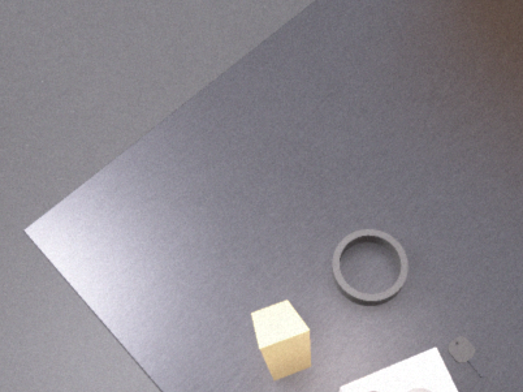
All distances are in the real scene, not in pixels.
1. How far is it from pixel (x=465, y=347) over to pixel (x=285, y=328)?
252 mm
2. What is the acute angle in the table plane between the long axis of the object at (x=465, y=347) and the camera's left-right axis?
57°
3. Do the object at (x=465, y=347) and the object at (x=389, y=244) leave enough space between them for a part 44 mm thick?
Yes
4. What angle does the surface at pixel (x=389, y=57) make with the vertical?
90°
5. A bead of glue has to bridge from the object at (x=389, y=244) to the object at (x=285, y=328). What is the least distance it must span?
63 mm
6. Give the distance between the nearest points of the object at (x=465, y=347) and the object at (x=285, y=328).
163 mm
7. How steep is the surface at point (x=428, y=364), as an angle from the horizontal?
0°
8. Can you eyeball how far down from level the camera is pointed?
64°
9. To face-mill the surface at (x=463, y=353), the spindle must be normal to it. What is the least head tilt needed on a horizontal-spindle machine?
89°
